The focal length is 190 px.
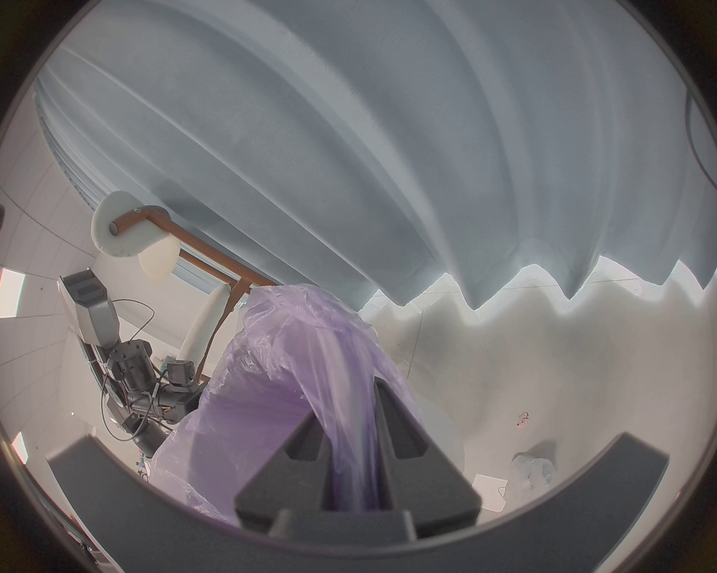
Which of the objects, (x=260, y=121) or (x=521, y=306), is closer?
(x=260, y=121)

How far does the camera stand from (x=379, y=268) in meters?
0.425

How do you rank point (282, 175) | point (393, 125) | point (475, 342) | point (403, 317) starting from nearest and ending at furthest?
1. point (393, 125)
2. point (282, 175)
3. point (475, 342)
4. point (403, 317)

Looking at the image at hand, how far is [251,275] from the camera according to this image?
17.09 inches

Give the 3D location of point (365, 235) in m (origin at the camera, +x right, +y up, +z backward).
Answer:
(0.013, 0.100, -0.370)

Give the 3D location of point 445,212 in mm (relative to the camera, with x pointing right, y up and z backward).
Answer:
(114, 98, -230)

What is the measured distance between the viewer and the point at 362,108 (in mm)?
153

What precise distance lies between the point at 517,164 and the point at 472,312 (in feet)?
1.108

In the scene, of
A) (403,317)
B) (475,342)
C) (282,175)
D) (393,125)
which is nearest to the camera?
(393,125)

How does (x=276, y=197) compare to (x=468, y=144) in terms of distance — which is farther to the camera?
(x=276, y=197)

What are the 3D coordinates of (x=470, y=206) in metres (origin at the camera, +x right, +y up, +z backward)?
(0.156, 0.111, -0.234)

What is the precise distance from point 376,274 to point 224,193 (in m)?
0.386

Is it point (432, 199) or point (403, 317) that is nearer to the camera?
point (432, 199)

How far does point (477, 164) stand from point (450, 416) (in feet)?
1.497

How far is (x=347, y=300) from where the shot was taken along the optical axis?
60.2 cm

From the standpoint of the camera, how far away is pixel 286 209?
313 mm

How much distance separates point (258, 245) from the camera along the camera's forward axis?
452mm

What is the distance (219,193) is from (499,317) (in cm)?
68.3

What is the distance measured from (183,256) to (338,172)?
638 millimetres

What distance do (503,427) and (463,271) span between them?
0.310 m

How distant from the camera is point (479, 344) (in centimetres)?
38.0

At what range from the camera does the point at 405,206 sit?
337mm

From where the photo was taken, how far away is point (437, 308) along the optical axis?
50.3 cm
